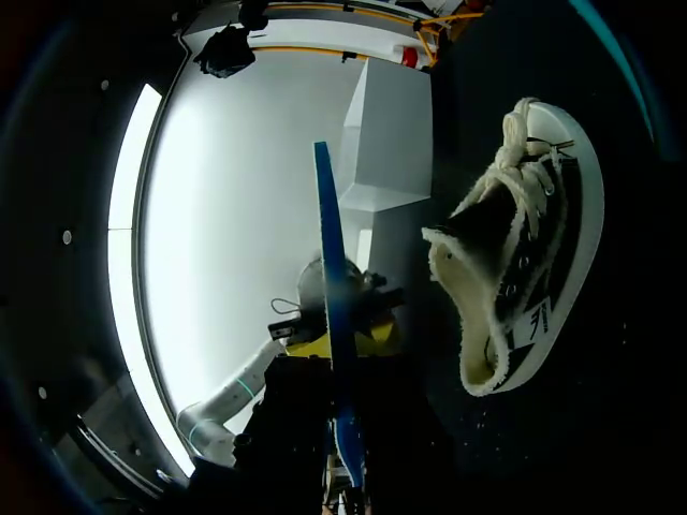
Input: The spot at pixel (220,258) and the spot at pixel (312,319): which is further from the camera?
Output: spot at pixel (220,258)
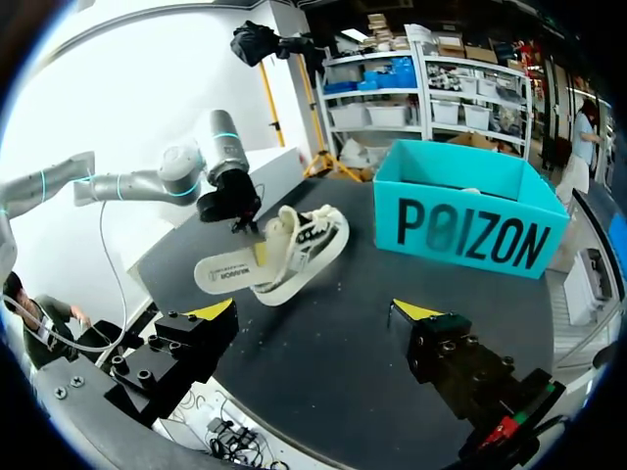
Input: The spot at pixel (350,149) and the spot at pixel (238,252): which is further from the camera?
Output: spot at pixel (350,149)
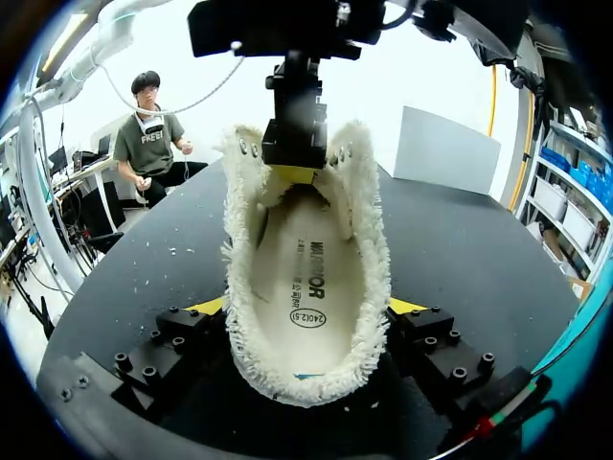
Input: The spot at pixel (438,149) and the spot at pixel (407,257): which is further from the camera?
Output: spot at pixel (438,149)
